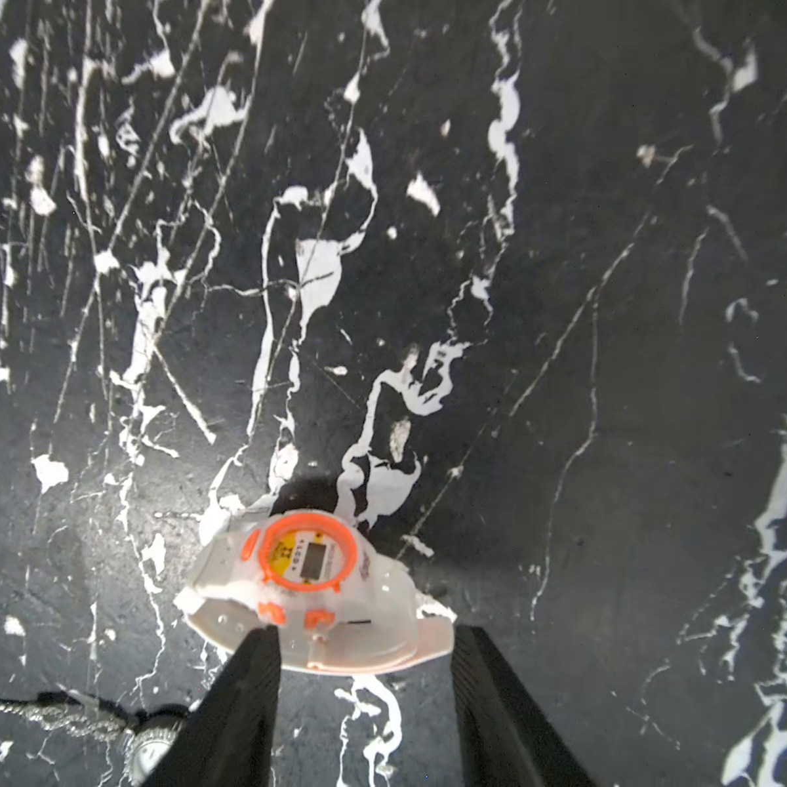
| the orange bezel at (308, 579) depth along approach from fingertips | 1.5 centimetres |
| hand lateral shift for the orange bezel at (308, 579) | left 1.6 centimetres |
